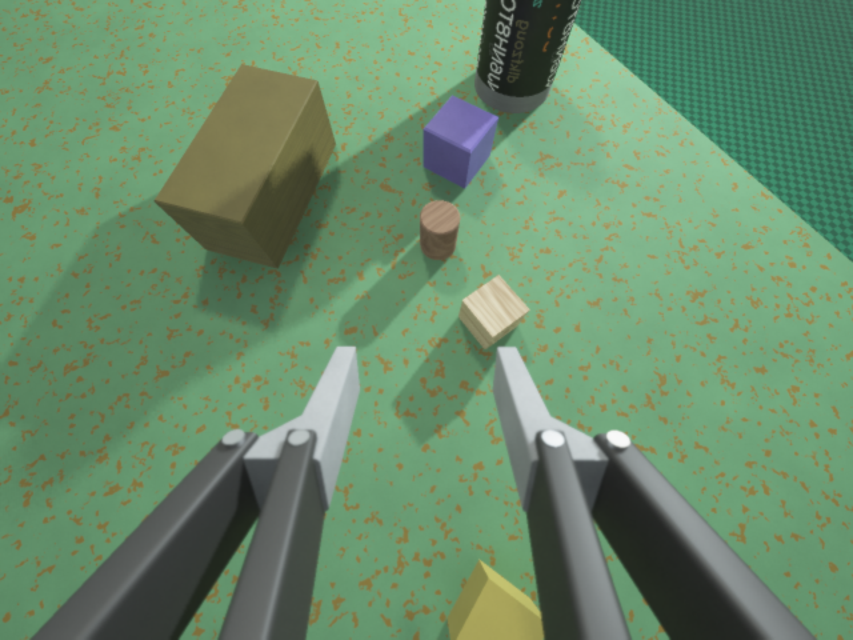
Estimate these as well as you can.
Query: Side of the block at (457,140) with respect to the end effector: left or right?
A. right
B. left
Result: A
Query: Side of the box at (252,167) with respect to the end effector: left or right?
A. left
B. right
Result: A
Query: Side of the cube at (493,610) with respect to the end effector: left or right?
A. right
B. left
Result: A
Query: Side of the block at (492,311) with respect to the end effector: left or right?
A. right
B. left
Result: A
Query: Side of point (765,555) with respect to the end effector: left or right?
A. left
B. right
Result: B
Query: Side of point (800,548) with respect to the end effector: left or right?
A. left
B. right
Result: B
